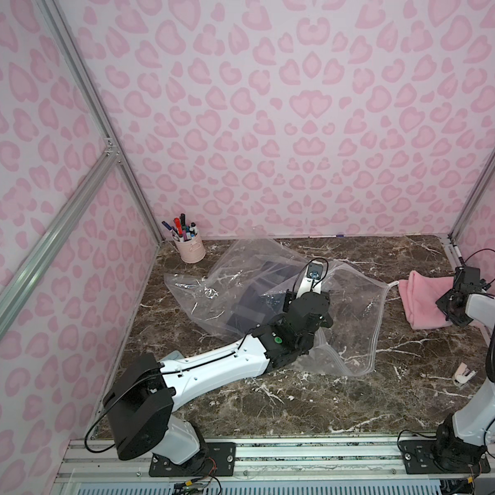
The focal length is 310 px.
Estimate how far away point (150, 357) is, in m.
0.46
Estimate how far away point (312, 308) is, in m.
0.57
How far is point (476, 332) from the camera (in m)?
0.97
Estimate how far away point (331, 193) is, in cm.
112.4
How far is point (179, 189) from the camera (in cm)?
110.0
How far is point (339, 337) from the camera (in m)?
0.96
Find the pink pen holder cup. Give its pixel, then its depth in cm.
(194, 250), 110.4 cm
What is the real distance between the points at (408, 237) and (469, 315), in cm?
59.5
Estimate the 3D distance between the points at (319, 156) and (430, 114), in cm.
34.7
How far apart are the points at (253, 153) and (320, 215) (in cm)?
35.2
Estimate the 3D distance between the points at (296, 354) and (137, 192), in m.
0.84
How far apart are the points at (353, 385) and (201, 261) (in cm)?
69.2
